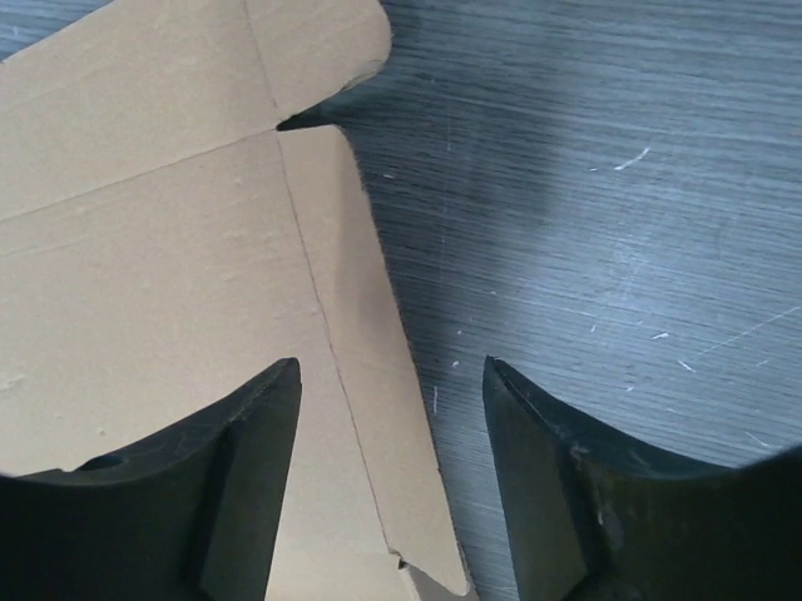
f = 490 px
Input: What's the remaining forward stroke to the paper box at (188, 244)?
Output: 7.9 cm
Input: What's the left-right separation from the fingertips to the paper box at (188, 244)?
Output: left: 9.0 cm
